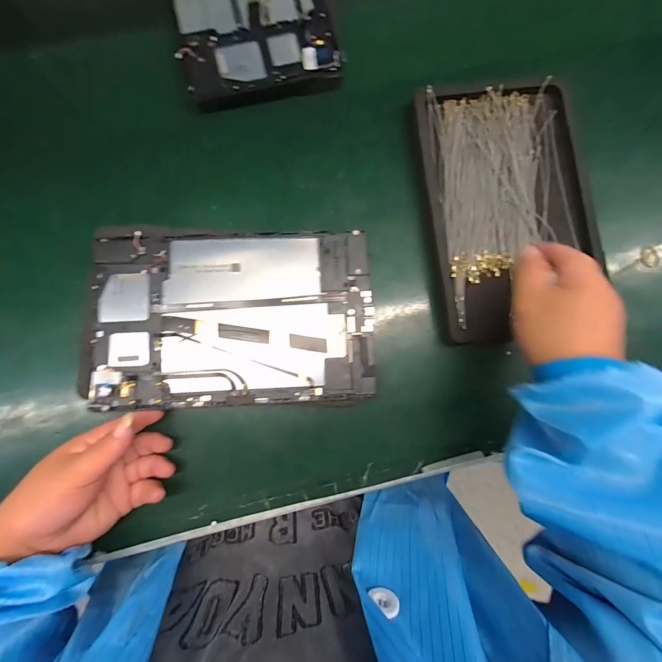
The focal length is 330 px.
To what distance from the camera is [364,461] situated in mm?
302

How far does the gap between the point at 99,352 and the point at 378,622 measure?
284mm

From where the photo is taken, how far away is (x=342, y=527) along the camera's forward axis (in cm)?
29.6

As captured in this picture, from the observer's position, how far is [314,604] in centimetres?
23.1

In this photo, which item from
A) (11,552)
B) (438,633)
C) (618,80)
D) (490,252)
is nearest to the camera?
(438,633)

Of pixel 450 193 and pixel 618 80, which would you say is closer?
pixel 450 193

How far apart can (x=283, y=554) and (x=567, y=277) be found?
30.6 cm

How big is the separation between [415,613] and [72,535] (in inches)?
10.01

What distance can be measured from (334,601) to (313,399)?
142 mm

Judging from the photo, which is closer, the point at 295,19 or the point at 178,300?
the point at 178,300

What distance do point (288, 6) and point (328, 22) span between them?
0.042 m

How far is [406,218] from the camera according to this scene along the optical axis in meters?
0.321

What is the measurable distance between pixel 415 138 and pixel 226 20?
0.217m

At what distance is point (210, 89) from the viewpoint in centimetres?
30.8

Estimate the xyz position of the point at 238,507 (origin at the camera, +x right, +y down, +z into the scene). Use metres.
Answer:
(-0.084, 0.160, 0.297)

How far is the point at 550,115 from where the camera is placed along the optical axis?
0.325 metres

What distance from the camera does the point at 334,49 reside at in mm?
317

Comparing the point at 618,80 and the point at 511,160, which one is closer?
the point at 511,160

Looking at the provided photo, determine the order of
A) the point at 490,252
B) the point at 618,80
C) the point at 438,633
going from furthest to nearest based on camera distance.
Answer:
the point at 618,80 → the point at 490,252 → the point at 438,633

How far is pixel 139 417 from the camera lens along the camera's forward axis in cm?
27.7

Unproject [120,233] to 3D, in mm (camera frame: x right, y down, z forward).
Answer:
(-187, -87, 290)

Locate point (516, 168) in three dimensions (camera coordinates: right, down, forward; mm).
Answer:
(180, -157, 316)

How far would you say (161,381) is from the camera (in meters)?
0.277
